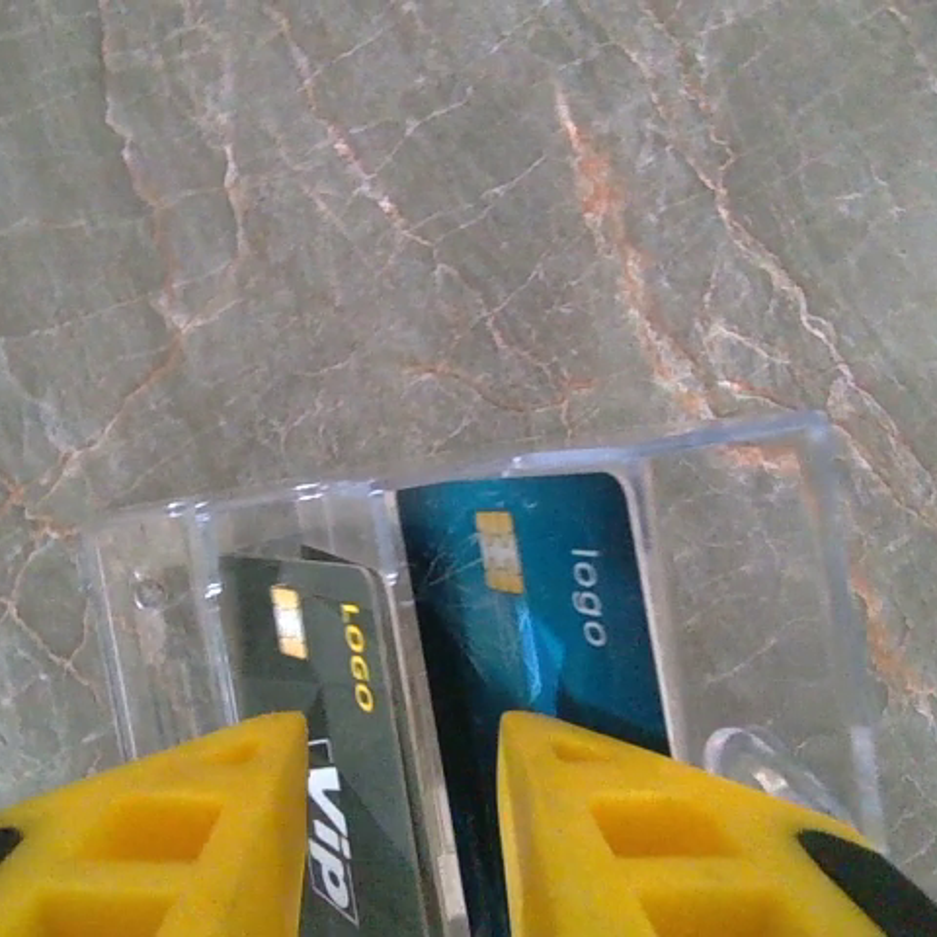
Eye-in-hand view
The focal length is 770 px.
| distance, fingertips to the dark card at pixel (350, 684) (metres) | 0.018 |
